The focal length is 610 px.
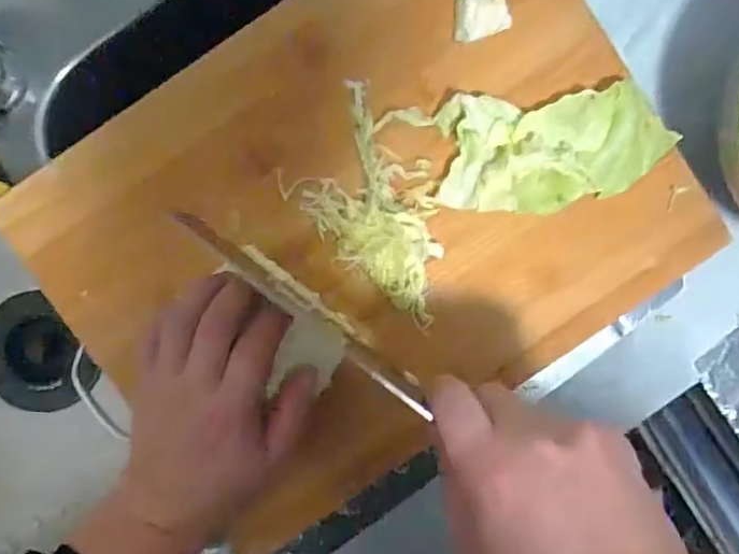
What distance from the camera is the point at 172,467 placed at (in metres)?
0.323

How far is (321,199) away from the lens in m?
0.372

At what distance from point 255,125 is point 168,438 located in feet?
0.635

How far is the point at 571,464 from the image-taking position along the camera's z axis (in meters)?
0.246

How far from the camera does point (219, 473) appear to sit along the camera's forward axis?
0.330m

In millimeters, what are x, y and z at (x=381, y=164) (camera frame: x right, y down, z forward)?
(7, -70, 372)

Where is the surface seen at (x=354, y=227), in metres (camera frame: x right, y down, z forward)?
(-0.009, -0.030, 0.366)

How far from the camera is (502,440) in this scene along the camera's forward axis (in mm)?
253

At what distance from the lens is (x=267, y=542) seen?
411 mm

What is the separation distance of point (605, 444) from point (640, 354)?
190 mm

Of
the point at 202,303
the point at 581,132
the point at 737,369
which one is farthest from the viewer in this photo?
the point at 737,369

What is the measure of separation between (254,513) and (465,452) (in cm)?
20.7

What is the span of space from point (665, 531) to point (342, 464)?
0.674 ft

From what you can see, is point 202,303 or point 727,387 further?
point 727,387

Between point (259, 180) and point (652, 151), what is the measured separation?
24.7 cm

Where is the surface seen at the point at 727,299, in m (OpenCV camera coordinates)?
(0.245, 0.015, 0.415)

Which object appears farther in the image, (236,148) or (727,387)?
(727,387)

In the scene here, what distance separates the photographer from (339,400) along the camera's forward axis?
388mm

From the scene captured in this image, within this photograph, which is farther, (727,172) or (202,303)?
(727,172)

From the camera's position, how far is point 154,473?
32.4 centimetres

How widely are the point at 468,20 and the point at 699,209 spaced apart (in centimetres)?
18.6

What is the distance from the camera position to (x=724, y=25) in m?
0.390

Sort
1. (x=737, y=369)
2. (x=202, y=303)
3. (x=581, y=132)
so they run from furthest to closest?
(x=737, y=369), (x=581, y=132), (x=202, y=303)
